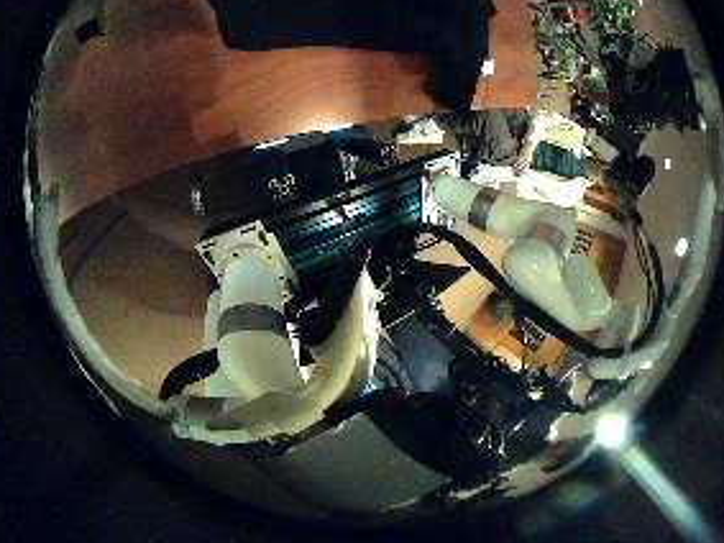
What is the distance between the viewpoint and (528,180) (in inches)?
30.78

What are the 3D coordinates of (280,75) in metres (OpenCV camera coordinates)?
(-0.105, -0.206, 0.133)

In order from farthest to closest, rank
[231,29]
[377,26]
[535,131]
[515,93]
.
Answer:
1. [535,131]
2. [515,93]
3. [377,26]
4. [231,29]

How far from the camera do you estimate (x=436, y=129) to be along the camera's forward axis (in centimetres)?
86.0

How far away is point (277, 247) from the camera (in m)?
0.336

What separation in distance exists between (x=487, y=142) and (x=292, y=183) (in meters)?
0.922

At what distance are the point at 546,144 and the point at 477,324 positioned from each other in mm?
4389

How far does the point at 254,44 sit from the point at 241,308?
0.314m

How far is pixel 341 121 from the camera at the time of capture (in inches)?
7.90

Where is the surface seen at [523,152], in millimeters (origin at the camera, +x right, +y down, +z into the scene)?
(827, -496, 648)

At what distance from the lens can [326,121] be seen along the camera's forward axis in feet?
0.635

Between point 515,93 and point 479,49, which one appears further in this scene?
point 515,93

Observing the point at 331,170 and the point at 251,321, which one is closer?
the point at 251,321

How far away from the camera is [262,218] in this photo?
298 millimetres

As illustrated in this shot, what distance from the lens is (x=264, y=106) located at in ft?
0.504

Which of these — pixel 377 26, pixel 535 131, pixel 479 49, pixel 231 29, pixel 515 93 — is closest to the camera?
pixel 231 29

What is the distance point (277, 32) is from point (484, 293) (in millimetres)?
4546

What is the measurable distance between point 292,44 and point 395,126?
107.7 cm

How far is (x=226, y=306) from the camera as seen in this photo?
0.792 ft

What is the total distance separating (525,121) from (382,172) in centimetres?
100.1

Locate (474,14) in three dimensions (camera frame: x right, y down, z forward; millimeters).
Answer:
(235, -465, 99)

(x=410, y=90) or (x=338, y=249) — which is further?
(x=338, y=249)

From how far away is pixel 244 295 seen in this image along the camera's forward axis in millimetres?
255
